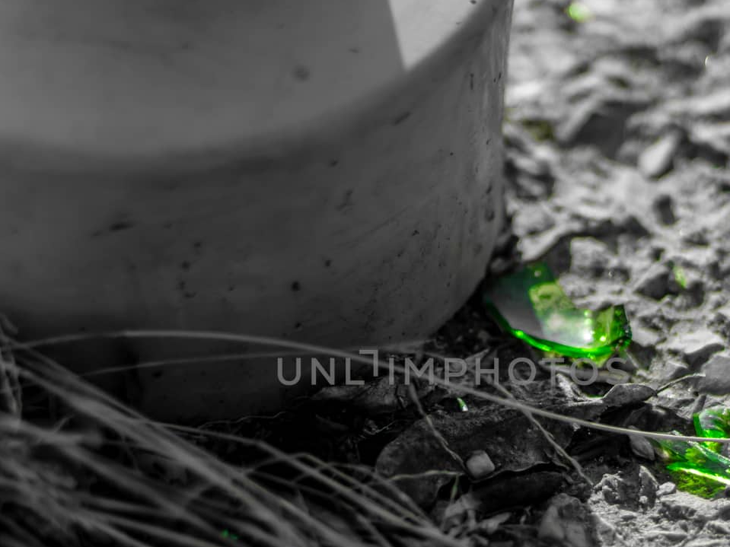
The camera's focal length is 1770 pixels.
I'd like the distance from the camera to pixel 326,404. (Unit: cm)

39.9 cm

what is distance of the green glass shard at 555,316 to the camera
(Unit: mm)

433 mm

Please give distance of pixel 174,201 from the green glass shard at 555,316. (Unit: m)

0.115 m

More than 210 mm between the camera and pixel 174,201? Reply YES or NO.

YES

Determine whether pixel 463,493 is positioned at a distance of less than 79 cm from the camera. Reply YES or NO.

YES

